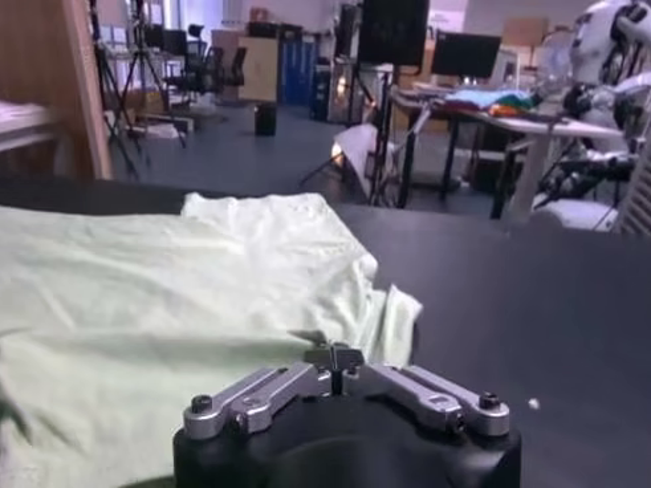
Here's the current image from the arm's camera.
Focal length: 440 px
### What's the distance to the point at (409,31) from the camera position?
75.3 in.

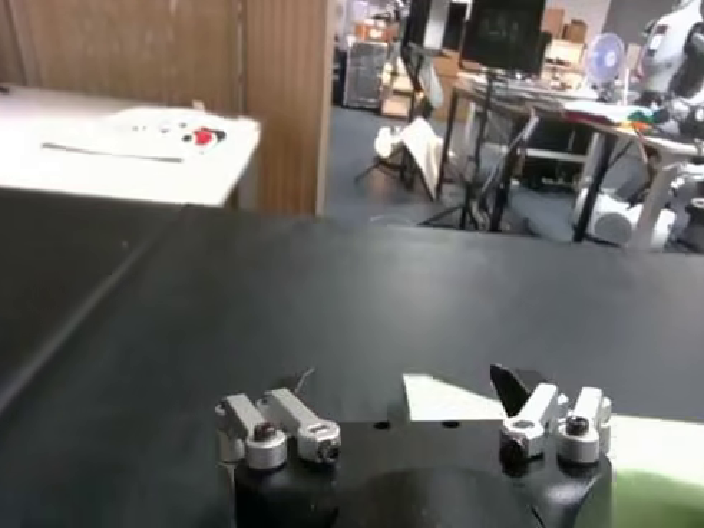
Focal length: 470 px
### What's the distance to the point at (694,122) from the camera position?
90.9 in.

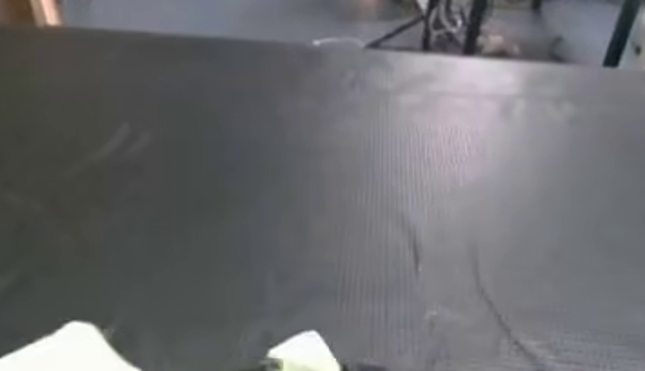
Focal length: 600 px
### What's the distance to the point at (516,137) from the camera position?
15.3 in.

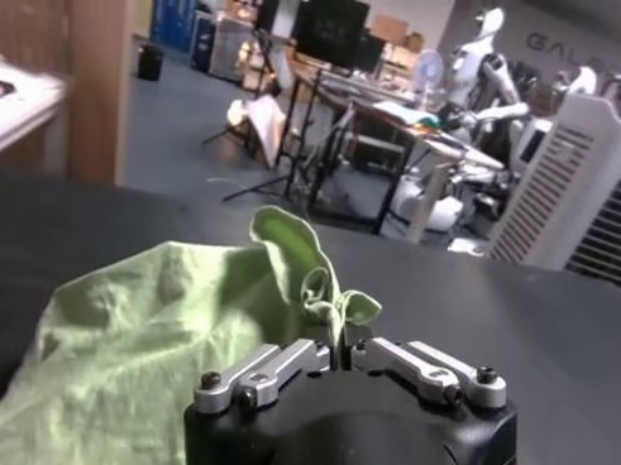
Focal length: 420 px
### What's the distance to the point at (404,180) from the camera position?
123.2 in.

